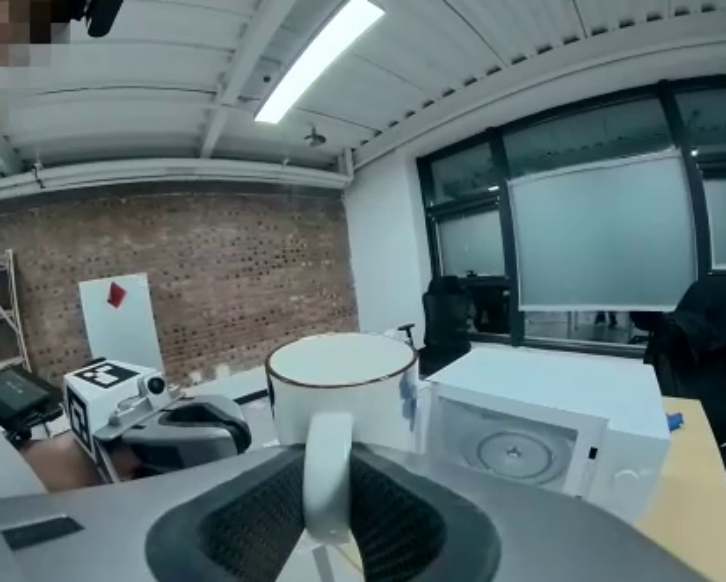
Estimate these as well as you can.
pixel of the microwave:
(572, 407)
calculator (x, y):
can't see any calculator
far object pixel (521, 322) vs pixel (368, 173):
pixel (368, 173)
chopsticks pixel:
chopsticks not found
Euclidean pixel (559, 257)–pixel (141, 185):
4.19 meters
